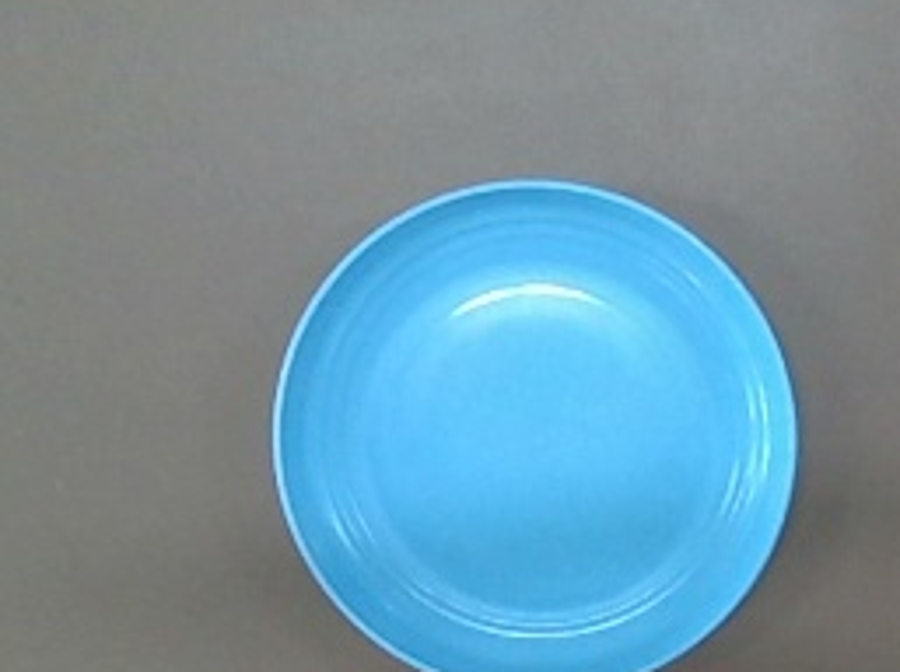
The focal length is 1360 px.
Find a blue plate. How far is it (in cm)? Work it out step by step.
Position in the image: (534, 404)
Edge pixels: (351, 254), (717, 620)
Span in the image = sqrt((717 - 351)^2 + (620 - 254)^2) = 518 px
Physical span ≈ 19.5 cm
Distance = focal length * physical span / span in the image = 1360 * 19.5 / 518 = 51.2 cm
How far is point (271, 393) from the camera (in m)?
0.53
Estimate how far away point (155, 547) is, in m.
0.54
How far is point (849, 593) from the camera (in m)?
0.55
